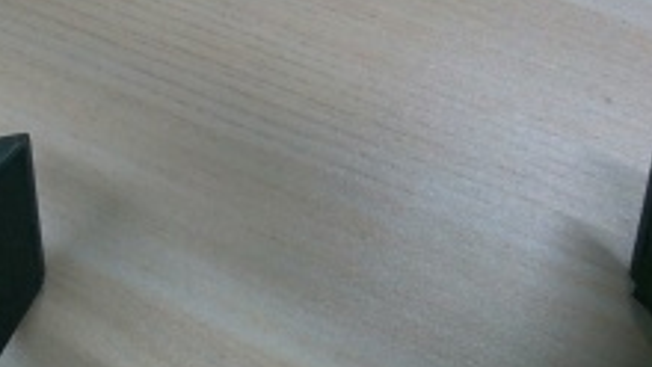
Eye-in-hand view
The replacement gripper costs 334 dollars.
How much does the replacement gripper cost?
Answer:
It costs 334 dollars.
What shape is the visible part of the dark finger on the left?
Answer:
It is a blocky, angular shape with straight edges.
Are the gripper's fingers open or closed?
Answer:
The gripper's fingers are open.
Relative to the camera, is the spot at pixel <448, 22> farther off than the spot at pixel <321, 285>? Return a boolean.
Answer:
True
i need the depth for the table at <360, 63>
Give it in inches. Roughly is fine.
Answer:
5 inches
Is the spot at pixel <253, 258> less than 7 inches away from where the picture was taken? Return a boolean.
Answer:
True
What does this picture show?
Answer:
It shows a pale surface with a wood-like grain, with a dark gripper finger partly visible at the left and right edges.
